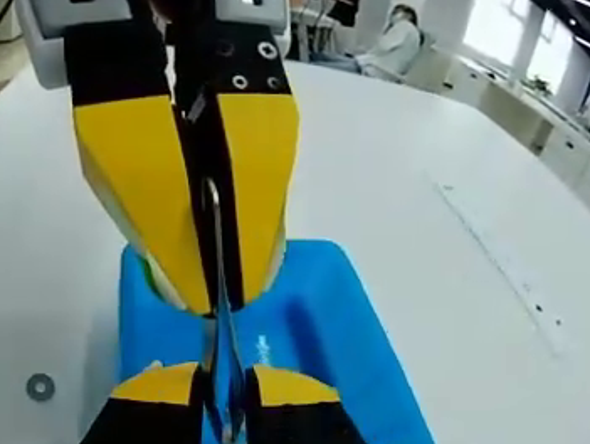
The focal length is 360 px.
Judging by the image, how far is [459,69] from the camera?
3.032 metres

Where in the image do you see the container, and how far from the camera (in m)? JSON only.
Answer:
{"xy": [360, 352], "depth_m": 0.175}

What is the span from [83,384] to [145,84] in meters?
0.157

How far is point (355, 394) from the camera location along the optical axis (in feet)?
0.562

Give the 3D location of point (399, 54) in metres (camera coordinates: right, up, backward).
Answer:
(0.674, 0.995, -1.941)

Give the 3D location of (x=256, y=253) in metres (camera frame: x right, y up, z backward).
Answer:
(-0.008, -0.007, -0.078)

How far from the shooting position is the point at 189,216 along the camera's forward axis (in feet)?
0.231

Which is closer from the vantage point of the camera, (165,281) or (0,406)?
(165,281)

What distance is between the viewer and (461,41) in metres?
3.769

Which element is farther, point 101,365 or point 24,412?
point 101,365

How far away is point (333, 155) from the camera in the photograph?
41.8 centimetres

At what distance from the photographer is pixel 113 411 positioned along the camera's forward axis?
0.068 metres

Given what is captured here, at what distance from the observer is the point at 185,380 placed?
3.44 inches

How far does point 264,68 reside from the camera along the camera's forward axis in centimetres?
8.3

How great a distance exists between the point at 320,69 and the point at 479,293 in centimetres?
61.8

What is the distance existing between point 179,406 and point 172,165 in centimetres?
5.8

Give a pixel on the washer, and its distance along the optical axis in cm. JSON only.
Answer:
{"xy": [37, 387], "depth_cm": 13.2}

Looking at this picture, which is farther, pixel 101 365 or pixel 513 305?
pixel 513 305

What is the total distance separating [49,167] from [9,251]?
0.108 meters
